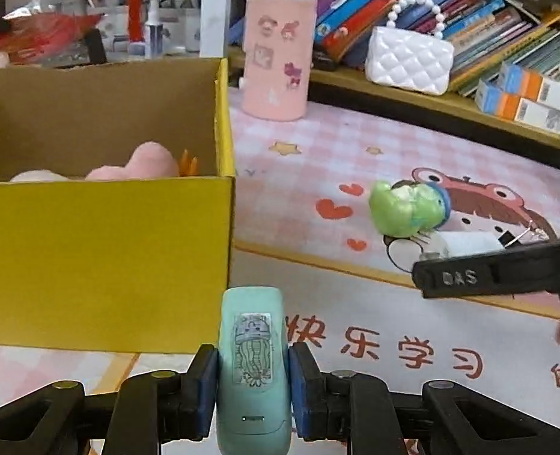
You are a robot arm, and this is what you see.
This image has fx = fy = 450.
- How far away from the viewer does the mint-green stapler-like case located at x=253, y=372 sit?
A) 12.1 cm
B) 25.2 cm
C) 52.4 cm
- A
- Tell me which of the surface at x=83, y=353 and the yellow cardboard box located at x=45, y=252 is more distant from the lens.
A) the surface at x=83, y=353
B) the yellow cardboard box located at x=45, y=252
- A
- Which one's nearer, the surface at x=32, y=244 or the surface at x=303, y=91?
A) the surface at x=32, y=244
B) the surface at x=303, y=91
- A
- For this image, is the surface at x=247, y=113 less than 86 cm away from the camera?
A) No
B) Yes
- B
